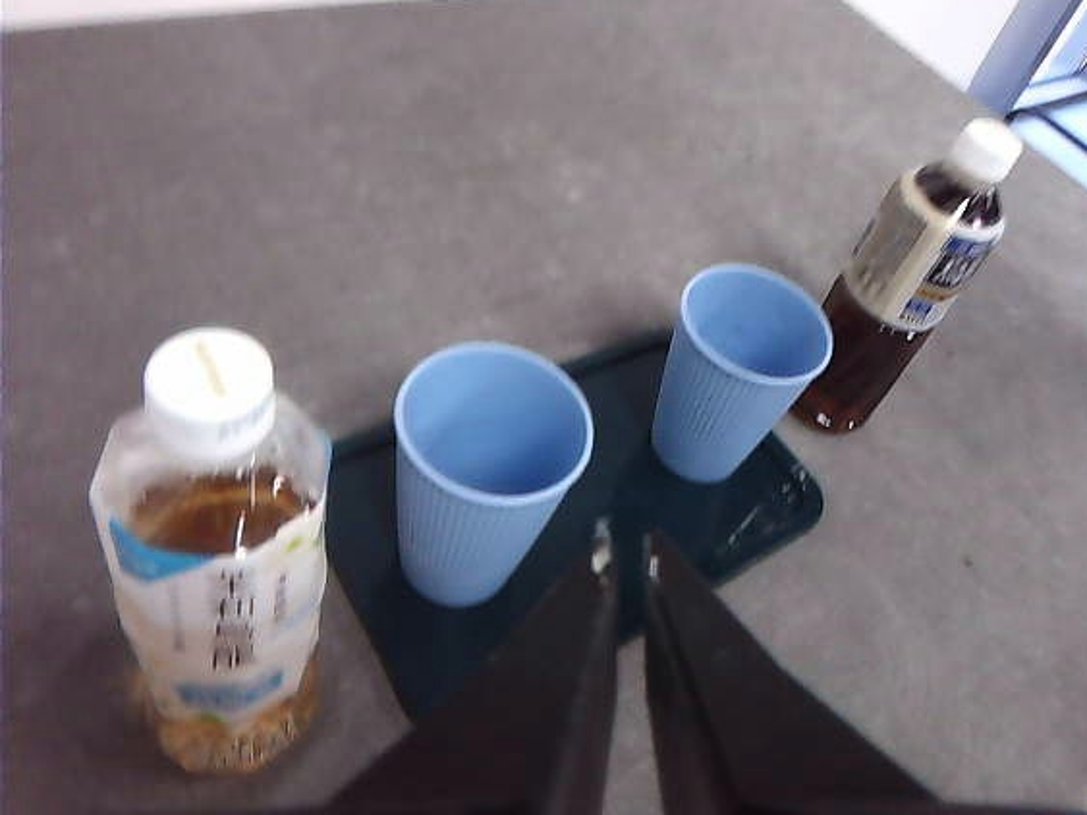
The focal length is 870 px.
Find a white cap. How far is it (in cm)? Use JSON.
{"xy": [207, 381], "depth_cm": 22.6}
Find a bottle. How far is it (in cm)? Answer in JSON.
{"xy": [937, 224], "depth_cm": 46.1}
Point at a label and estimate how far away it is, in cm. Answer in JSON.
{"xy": [916, 259], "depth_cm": 47.7}
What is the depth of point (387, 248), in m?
0.586
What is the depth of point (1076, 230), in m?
0.872
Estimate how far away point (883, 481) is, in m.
0.567
